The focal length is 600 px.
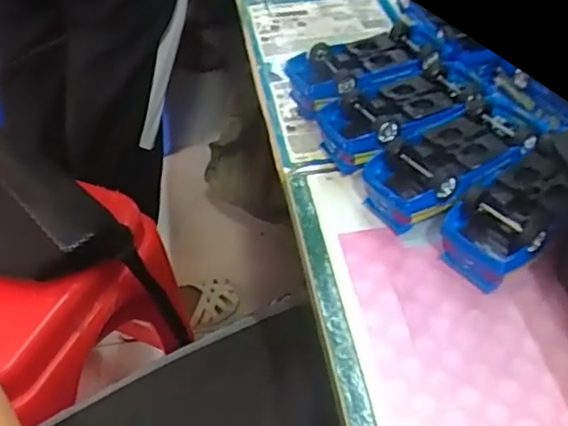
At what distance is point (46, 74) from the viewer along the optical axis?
98.6cm

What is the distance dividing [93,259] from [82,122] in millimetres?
482

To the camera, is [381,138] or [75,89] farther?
[75,89]

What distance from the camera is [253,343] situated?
1.611ft

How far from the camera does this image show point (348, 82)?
0.485 metres

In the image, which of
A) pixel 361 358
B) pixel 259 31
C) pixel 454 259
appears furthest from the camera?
pixel 259 31

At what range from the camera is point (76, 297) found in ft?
2.071

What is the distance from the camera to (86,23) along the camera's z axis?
810 millimetres

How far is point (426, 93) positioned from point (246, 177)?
744 mm

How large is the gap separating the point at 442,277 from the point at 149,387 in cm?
22.6

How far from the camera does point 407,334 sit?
348 mm

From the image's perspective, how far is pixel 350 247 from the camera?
399mm

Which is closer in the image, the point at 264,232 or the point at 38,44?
the point at 38,44

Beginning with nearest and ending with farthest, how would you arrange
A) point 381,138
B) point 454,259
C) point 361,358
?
point 361,358 < point 454,259 < point 381,138

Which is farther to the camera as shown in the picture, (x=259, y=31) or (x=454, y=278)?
(x=259, y=31)

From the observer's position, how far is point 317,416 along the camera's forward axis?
52.5 centimetres

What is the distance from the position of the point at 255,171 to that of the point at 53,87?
0.394 metres

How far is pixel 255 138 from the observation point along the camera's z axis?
109.5cm

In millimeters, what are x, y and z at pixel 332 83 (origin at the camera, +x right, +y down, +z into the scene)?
(40, -106, 492)

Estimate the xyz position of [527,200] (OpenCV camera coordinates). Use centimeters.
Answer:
(15.6, -0.8, 38.3)

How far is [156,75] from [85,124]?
0.817 feet

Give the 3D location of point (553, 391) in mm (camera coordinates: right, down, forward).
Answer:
(147, 98, 327)

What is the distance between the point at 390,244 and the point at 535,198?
0.096 m
